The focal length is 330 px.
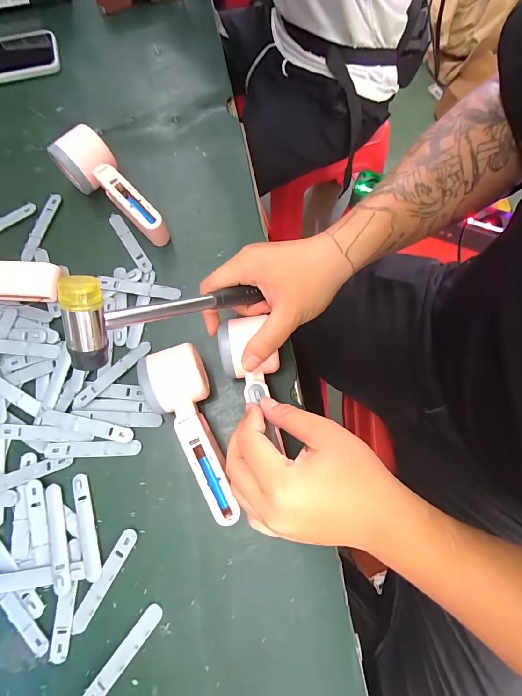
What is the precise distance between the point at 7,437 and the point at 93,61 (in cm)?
53.2

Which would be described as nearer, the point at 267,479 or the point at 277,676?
the point at 267,479

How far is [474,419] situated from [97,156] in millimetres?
495

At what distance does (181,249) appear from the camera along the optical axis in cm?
38.5

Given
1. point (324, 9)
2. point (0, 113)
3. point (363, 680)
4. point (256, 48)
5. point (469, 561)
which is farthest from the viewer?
point (256, 48)

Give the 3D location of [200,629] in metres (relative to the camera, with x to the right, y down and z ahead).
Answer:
(-0.054, 0.253, 0.293)

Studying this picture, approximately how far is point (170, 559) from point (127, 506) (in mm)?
64

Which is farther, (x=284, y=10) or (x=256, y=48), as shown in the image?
(x=256, y=48)

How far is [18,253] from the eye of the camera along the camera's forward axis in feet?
1.29

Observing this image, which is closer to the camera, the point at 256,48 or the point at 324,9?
the point at 324,9

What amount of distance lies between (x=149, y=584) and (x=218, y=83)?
0.58 meters

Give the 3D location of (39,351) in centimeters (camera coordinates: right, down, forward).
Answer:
(-23.9, 0.3, 35.2)

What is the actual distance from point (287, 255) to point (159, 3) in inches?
19.72

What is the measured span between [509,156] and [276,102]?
0.42m

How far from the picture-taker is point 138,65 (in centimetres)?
46.7

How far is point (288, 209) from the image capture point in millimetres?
887

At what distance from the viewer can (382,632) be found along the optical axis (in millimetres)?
431

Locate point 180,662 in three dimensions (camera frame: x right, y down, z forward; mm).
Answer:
(-71, 277, 288)

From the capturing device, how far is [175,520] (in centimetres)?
31.5

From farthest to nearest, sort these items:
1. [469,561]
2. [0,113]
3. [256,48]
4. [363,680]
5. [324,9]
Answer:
1. [256,48]
2. [324,9]
3. [0,113]
4. [363,680]
5. [469,561]

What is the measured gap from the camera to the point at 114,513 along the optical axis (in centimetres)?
31.8

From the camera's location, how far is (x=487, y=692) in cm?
36.5

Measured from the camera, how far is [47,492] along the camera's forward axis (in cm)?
32.0
